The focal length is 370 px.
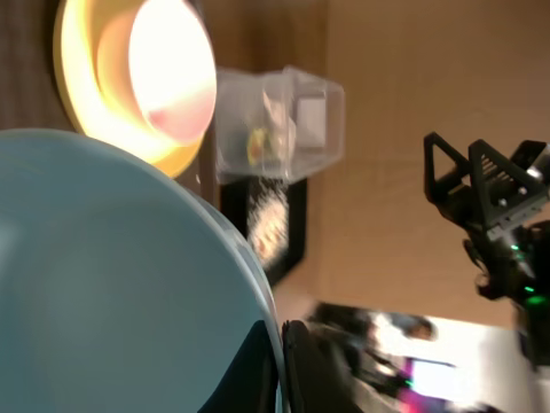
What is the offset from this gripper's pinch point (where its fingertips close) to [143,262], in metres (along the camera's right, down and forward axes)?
(-0.045, -0.014, 0.037)

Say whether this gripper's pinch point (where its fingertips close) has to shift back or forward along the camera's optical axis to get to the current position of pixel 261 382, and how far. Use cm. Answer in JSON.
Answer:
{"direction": "back", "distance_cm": 3.3}

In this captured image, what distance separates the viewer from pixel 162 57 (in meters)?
0.34

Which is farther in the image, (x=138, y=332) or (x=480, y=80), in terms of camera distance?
(x=480, y=80)

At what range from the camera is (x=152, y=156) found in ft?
1.17

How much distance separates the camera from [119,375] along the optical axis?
0.14 meters

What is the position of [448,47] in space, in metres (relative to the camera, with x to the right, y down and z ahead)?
(0.398, -0.364, 0.849)

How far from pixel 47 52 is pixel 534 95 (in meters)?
0.92

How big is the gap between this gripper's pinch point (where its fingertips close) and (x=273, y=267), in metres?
0.59

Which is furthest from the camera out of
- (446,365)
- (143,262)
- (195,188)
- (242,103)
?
(446,365)

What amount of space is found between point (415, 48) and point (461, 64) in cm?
11.0

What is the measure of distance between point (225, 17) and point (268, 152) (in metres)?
0.18

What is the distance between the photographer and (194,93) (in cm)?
36.5

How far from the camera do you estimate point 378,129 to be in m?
0.93

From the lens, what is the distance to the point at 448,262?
0.91 metres

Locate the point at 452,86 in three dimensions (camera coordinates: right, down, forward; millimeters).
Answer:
(409, -277, 858)

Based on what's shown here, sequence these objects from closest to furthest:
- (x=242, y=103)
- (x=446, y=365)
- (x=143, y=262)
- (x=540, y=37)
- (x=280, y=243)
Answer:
(x=143, y=262) < (x=242, y=103) < (x=280, y=243) < (x=540, y=37) < (x=446, y=365)

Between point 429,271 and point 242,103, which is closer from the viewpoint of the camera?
point 242,103

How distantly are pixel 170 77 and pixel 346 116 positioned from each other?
67.2 centimetres

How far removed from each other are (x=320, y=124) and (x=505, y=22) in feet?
1.62

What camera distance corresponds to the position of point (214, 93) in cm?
36.7

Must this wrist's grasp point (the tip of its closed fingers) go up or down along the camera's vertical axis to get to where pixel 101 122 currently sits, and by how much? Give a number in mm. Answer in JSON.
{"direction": "up", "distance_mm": 102}

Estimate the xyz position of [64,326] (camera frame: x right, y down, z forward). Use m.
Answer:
(-0.078, 0.044, 0.136)

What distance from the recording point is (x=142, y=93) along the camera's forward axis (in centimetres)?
34.1

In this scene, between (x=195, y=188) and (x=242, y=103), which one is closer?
(x=195, y=188)

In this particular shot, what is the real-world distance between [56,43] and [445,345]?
2.90 m

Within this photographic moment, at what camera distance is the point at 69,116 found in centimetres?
27.8
